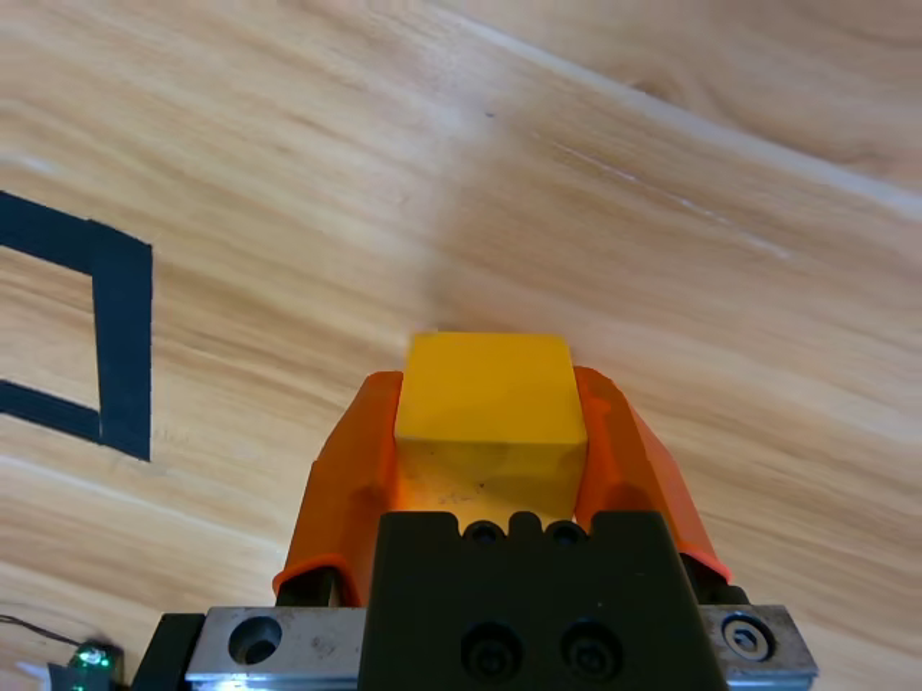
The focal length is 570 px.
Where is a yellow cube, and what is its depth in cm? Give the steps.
Position in the image: (487, 431)
Edges: (395, 431), (585, 431)
Span in pixels = 585 - 395 = 190 px
True span ~ 4.1 cm
Distance from the camera = focal length * true span / span in pixels = 570 * 4.1 / 190 = 12.3 cm
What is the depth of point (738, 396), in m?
0.172
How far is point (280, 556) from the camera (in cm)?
25.4
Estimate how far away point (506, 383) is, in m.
0.131
